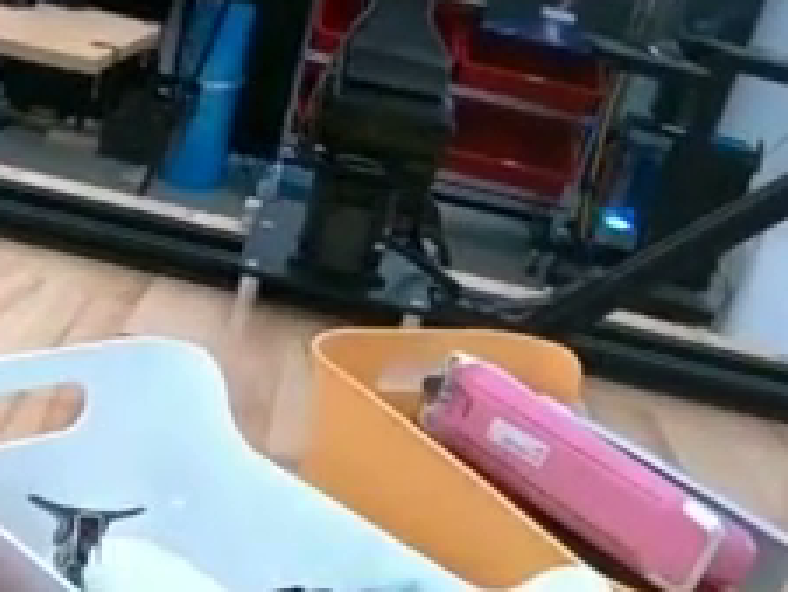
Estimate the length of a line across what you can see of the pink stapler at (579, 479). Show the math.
Real span ≈ 14.8 cm
Edges: (431, 379), (733, 584)
Span in the image = √((733 - 431)² + (584 - 379)²) = 365 px
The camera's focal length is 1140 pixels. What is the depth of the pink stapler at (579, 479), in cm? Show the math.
Distance = focal length × real span / span in the image = 1140 × 14.8 / 365 = 46.2 cm
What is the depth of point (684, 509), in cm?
37.4
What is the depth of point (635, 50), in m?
3.893
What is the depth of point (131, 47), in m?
2.210
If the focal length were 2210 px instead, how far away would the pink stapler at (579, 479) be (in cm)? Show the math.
Distance = focal length × real span / span in the image = 2210 × 14.8 / 365 = 89.6 cm
